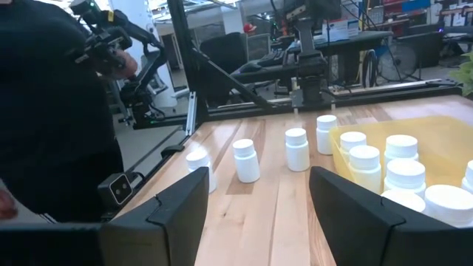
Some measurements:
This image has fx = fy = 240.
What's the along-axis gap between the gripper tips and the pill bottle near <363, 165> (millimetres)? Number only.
182
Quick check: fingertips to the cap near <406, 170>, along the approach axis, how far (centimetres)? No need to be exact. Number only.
14
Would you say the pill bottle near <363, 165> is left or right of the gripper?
right
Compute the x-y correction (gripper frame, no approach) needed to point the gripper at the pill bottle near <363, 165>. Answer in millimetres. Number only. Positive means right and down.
(153, 91)
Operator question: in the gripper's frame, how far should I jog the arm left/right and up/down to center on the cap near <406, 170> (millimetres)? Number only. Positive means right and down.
(177, 74)
